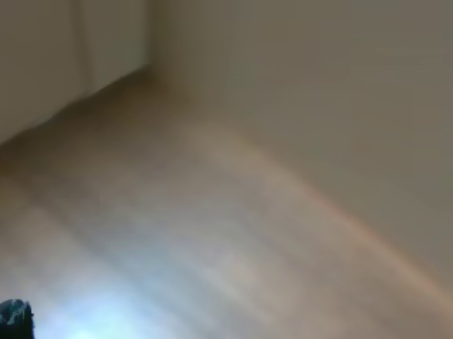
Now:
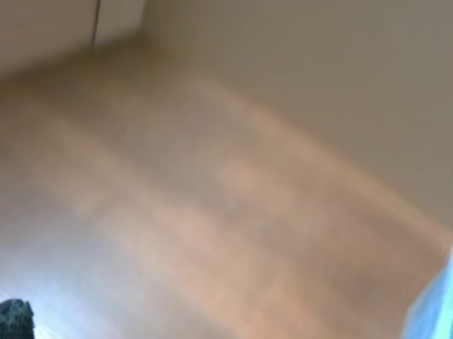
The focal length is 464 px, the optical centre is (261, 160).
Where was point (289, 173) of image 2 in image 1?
[296, 253]
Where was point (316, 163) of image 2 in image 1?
[335, 233]
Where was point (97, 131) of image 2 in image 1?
[73, 218]
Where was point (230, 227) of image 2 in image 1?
out of view
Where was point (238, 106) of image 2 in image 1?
[248, 157]
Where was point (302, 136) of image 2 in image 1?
[323, 192]
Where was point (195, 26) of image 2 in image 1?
[199, 62]
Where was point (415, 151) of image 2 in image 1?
out of view
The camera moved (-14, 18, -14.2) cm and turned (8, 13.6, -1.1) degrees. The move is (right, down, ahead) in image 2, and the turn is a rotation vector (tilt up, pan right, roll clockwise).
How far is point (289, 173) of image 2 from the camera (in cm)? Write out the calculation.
Same point in image 1: (296, 253)
Lens distortion: small
Without the rotation = (296, 253) rotated by (-8, -13.6, 1.1) degrees = (182, 324)
Shift in y = 324 - 173 = 151 px
Pixels from centre = 324 - 160 = 164 px
Depth = (focal length * move down - pixels from centre * move ahead) / shift = (464 * 18 - 164 * (-14.2)) / 151 = (8352 - (-2328.8)) / 151 = 10680.8 / 151 = 70.7 cm
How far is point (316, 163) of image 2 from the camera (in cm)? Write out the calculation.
Same point in image 1: (335, 233)
Lens distortion: small
Without the rotation = (335, 233) rotated by (-8, -13.6, 1.1) degrees = (223, 301)
Shift in y = 301 - 163 = 138 px
Pixels from centre = 301 - 160 = 141 px
Depth = (focal length * move down - pixels from centre * move ahead) / shift = (464 * 18 - 141 * (-14.2)) / 138 = (8352 - (-2002.2)) / 138 = 10354.2 / 138 = 75.0 cm
